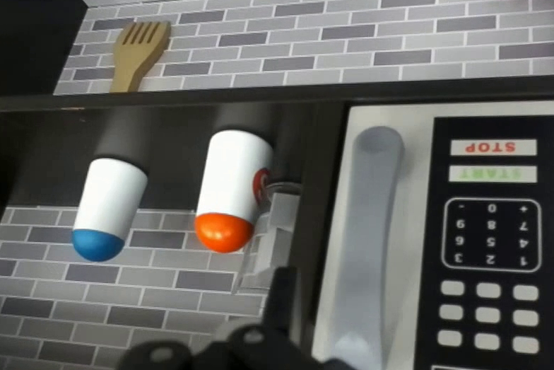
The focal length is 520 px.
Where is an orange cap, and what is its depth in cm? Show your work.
Position in the image: (222, 230)
Edges: (196, 232), (252, 232)
Apparent size = 252 − 196 = 56 px
Actual size ≈ 2.6 cm
Distance from the camera = focal length × actual size ÷ apparent size = 520 × 2.6 ÷ 56 = 24.1 cm
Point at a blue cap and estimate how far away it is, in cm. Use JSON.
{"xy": [96, 244], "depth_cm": 29.2}
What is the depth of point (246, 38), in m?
0.422
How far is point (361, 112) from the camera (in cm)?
22.4
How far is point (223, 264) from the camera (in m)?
0.345
